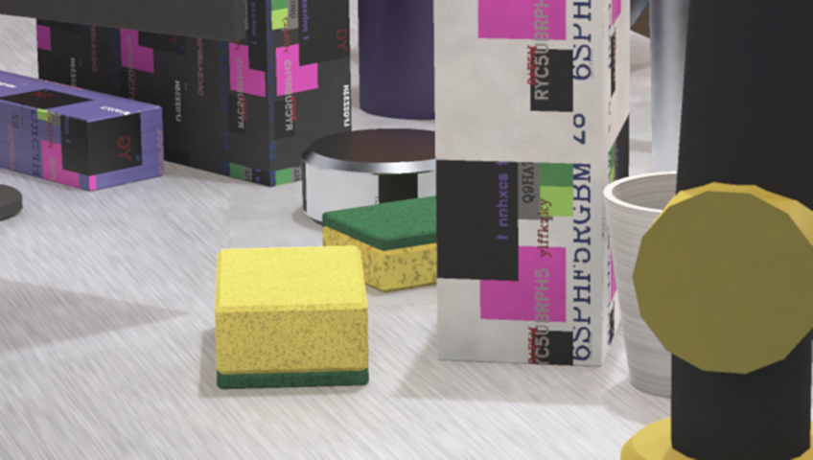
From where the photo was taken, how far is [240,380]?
1205 millimetres

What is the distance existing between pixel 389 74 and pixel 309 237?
26.9 cm

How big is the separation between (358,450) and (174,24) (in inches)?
10.48

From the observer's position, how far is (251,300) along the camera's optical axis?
47.51 inches

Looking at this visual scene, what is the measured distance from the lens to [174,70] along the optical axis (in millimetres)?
1579

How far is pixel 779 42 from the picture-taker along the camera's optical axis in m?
0.963

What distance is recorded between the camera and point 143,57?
159.7cm

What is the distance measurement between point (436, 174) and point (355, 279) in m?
0.056

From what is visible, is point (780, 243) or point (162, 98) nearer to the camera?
point (780, 243)

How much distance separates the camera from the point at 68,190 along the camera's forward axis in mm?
1540

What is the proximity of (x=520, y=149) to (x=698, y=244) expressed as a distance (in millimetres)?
244

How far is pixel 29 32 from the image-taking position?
6.462 ft

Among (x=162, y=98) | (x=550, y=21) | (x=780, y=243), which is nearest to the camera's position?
(x=780, y=243)

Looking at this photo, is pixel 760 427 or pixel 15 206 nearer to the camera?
pixel 760 427

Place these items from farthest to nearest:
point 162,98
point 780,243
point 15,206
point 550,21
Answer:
point 162,98, point 15,206, point 550,21, point 780,243

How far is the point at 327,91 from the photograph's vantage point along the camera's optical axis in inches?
61.17

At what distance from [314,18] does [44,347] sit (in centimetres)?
33.1

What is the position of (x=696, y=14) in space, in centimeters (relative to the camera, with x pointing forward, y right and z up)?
(97.6, 9.4, 7.0)

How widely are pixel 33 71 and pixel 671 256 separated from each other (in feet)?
3.037

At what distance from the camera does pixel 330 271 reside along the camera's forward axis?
4.094ft

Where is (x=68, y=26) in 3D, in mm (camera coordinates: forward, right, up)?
(1640, -184, 111)

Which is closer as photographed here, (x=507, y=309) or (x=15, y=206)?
(x=507, y=309)

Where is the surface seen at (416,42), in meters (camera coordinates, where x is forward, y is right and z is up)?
(1.680, 0.006, 0.104)
